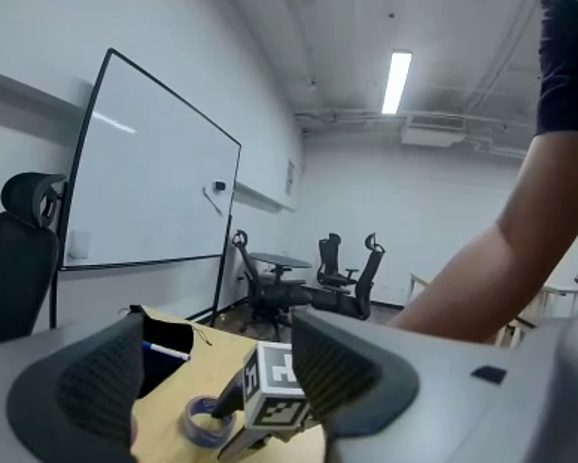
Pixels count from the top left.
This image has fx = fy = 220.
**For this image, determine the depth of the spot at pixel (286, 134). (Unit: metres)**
approximately 3.26 meters

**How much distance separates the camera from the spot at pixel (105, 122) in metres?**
approximately 0.59 meters

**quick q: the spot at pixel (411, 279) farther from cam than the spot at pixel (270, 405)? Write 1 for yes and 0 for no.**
1

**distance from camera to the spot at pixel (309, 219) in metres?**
approximately 4.31 meters

